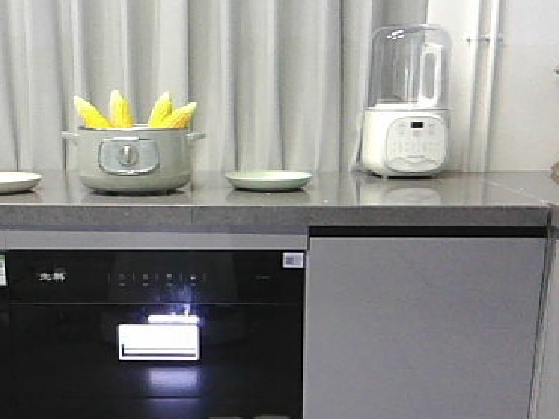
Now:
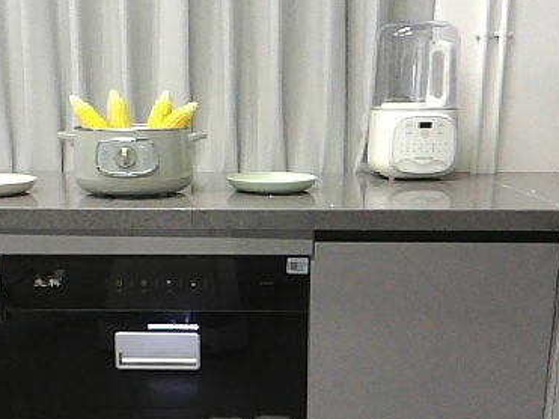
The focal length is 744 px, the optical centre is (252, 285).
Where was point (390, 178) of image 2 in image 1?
[384, 176]
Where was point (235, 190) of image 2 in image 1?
[234, 188]
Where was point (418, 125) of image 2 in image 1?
[410, 125]
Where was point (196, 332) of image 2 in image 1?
[196, 324]
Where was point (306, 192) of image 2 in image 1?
[302, 189]
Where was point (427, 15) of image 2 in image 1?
[419, 19]
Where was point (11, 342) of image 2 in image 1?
[17, 334]
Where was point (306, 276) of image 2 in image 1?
[302, 270]
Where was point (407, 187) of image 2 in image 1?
[400, 185]
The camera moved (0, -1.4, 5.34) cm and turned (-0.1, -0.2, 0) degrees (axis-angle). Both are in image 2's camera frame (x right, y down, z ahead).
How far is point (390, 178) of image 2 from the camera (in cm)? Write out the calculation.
Match in image 1: (384, 176)
Lens distortion: small
Without the rotation = (384, 176) rotated by (0.1, 0.2, 0) degrees = (387, 175)
Shift in x = 387 − 390 = -3 px, too small to triangulate
Depth ≈ 183.3 cm
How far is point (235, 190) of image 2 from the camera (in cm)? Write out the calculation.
Match in image 1: (234, 188)
Lens distortion: small
Without the rotation = (234, 188) rotated by (0.1, 0.2, 0) degrees = (237, 187)
Shift in y = 187 − 190 = -3 px, too small to triangulate
Depth ≈ 163.9 cm
